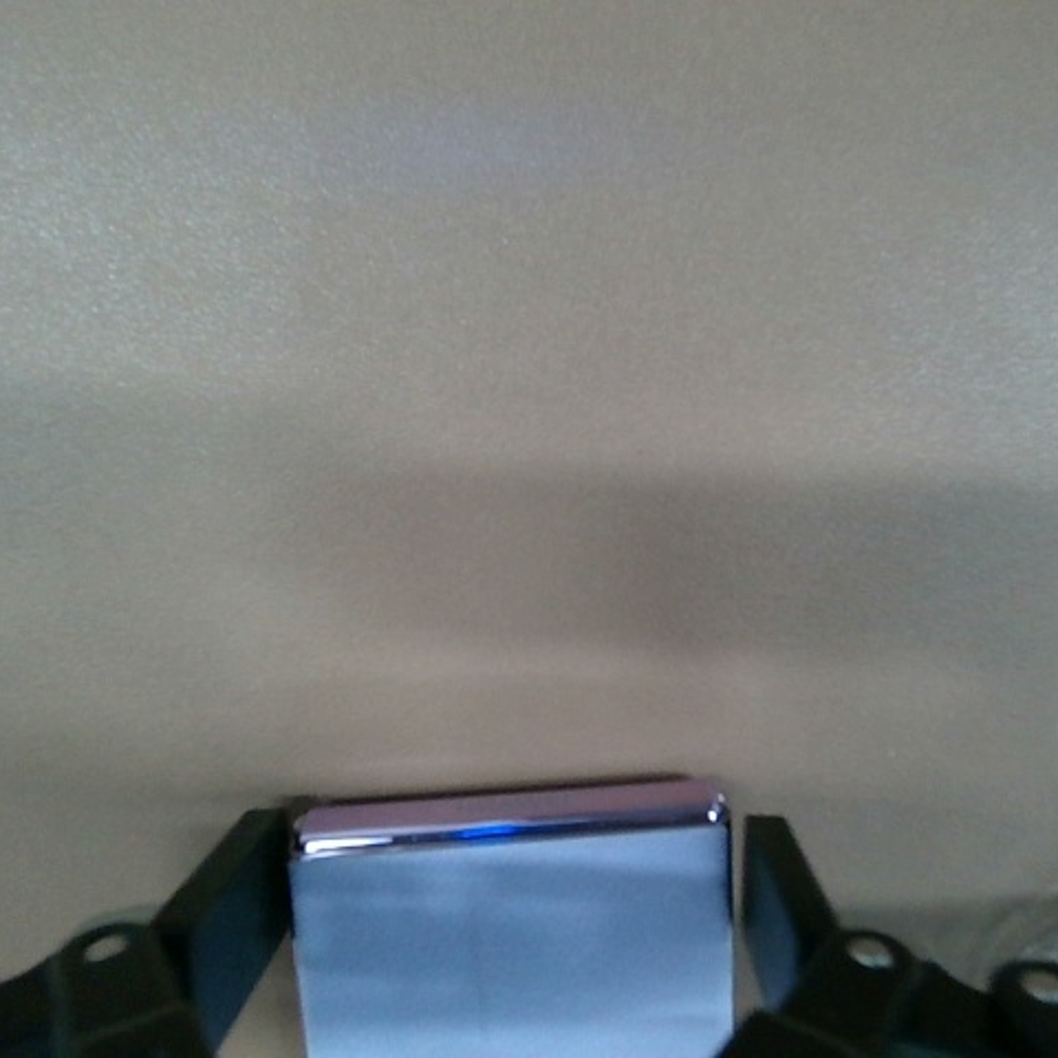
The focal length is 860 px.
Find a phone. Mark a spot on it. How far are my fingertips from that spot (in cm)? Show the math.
Where the fingertips would meet: at (524, 843), depth ≈ 16.4 cm
Phone: at (554, 924), depth ≈ 14.3 cm
Forward = object depth - fingertip depth = 14.3 - 16.4 = -2.1 cm
Right of the fingertips ≈ 0.6 cm
Down from the fingertips ≈ 0.6 cm
Total distance = sqrt(forward^2 + right^2 + down^2) = sqrt((-2.1)^2 + 0.6^2 + 0.6^2) = 2.3 cm
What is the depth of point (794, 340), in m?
0.146
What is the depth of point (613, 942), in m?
0.144
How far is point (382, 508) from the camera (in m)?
0.146
